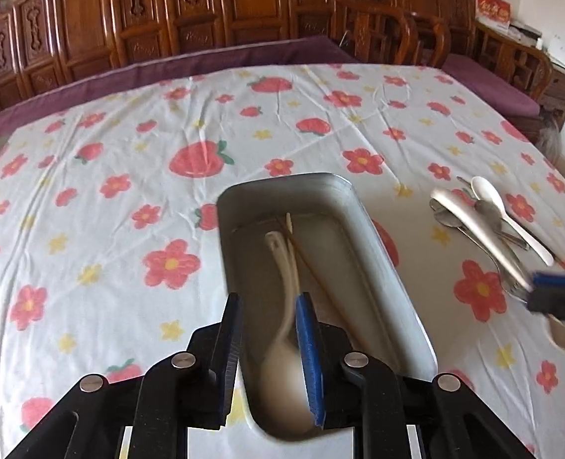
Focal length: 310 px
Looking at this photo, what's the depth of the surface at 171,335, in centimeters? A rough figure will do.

The depth is 23 cm.

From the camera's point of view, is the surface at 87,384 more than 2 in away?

yes

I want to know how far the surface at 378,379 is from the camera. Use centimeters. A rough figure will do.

Roughly 7 cm from the viewpoint.

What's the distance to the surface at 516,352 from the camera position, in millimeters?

Roughly 209 mm.

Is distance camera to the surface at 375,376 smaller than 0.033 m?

no

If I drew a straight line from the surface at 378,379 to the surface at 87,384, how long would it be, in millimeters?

Straight line: 77 mm.

